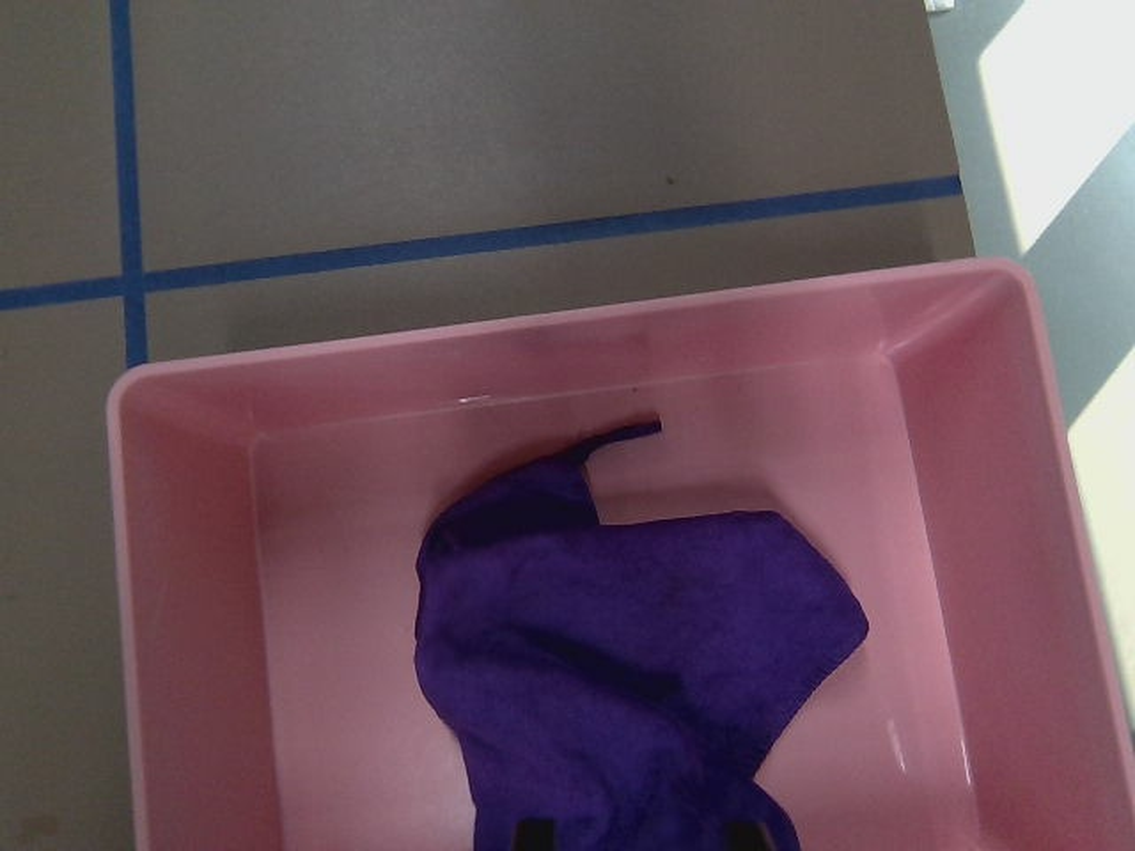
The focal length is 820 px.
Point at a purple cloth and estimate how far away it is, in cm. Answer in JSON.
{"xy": [639, 656], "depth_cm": 34.6}
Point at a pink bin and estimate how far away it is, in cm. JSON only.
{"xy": [178, 587], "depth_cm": 29.7}
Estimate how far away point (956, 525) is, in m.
0.349
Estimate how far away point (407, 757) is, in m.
0.357
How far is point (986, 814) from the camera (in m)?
0.352
